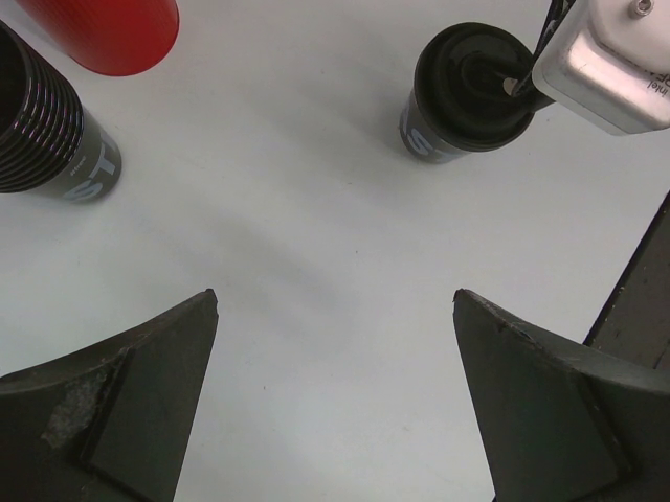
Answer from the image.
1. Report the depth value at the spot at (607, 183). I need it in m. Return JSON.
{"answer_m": 0.381}
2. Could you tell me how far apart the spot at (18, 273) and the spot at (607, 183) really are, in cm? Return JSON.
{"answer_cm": 52.3}
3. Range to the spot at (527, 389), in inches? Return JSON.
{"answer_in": 3.7}
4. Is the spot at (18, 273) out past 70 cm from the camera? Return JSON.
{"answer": false}
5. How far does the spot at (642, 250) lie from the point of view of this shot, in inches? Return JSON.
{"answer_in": 14.8}
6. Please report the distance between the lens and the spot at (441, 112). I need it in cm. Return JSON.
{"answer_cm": 27.1}
